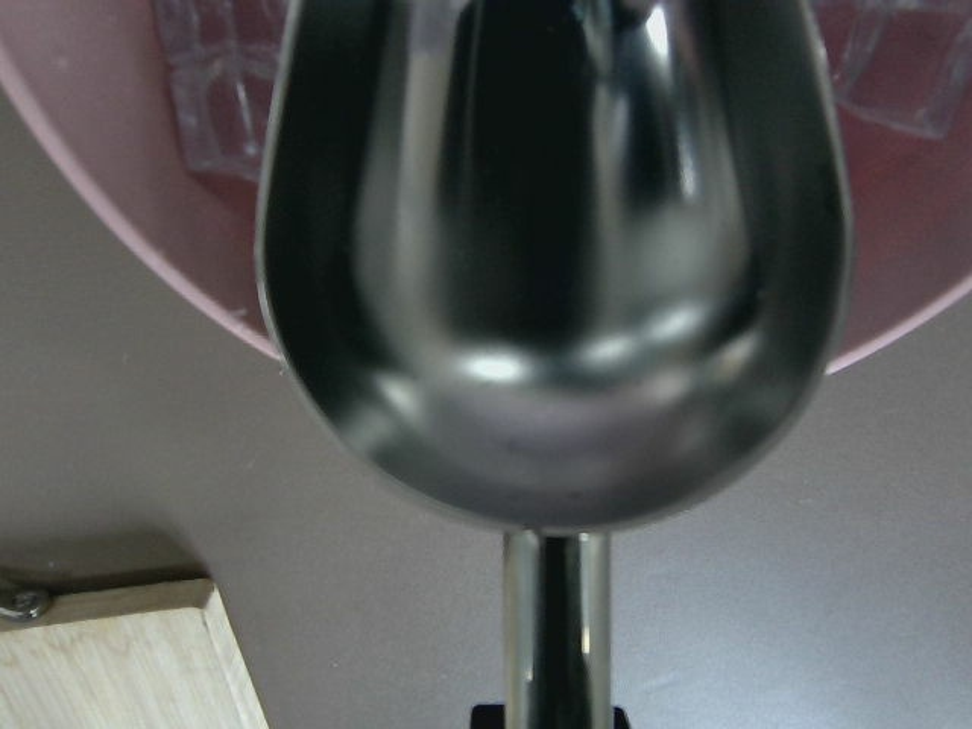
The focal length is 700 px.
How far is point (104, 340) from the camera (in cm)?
22.6
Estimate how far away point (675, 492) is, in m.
0.115
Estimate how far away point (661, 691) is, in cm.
31.4
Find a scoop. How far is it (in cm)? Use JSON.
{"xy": [555, 220], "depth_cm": 12.9}
